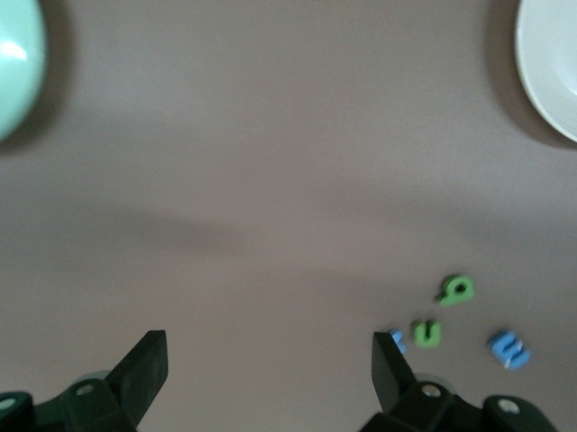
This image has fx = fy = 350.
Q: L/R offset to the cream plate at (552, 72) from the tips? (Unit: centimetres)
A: Right: 21.7 cm
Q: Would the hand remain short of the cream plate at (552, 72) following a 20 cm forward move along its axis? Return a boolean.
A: False
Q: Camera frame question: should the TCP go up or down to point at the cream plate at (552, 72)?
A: Up
